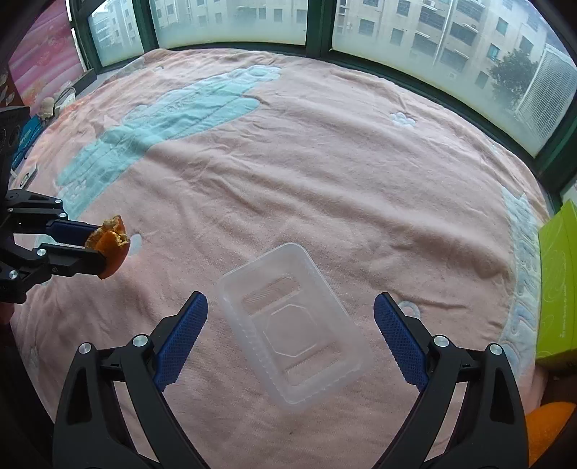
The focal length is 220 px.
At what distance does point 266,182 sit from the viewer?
191 millimetres

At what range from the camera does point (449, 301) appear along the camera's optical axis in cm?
14.2

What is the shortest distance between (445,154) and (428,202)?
108 millimetres

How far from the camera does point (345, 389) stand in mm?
115

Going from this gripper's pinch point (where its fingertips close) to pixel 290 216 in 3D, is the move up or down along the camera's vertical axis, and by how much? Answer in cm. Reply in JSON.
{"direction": "up", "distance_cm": 5.0}

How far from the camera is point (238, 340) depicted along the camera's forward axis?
0.130 meters

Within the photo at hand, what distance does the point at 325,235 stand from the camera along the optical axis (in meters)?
0.167

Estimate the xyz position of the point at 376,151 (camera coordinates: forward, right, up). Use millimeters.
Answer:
(217, 93, 88)

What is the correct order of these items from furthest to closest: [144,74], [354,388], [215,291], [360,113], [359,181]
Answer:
[144,74], [360,113], [359,181], [215,291], [354,388]

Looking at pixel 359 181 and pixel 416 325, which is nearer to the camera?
pixel 416 325

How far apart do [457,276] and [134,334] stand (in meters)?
0.269

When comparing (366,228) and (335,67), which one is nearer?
(366,228)

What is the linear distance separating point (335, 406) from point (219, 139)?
0.265 meters

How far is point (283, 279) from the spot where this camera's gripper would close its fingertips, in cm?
2.4

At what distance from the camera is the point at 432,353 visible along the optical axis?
6.1cm

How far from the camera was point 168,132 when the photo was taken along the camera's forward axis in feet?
0.772

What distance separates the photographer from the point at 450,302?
0.141m

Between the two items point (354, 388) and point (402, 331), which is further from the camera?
point (354, 388)

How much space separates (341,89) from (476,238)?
0.283 m

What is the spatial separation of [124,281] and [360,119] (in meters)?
0.309

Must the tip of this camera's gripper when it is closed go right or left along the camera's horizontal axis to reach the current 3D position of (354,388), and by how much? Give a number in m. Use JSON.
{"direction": "right", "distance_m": 0.041}

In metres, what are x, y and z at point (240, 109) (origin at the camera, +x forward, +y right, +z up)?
(0.253, -0.066, 0.161)

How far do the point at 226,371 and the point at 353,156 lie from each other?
0.218 metres

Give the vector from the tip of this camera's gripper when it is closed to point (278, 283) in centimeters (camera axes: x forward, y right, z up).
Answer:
(2.1, -0.9, 0.2)

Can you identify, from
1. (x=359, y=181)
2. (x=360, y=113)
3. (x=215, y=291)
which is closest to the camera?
(x=215, y=291)

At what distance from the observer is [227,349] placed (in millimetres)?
127

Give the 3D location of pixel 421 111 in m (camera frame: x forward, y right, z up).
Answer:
(0.277, 0.215, 0.200)
